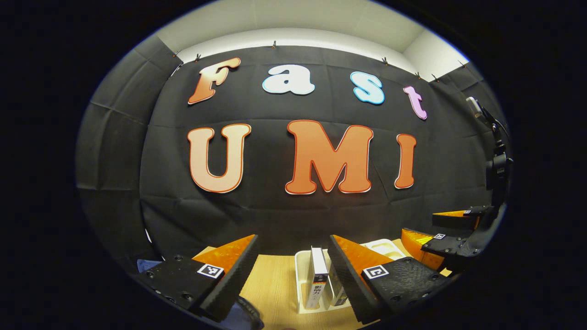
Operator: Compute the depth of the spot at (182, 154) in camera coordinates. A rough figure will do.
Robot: 57cm
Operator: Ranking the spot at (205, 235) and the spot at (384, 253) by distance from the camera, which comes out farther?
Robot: the spot at (205, 235)
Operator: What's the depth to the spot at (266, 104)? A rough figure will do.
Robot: 56cm
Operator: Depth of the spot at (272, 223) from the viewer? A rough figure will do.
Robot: 60cm
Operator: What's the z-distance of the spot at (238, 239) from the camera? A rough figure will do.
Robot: 62cm
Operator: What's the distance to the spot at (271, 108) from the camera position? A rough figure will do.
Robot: 57cm
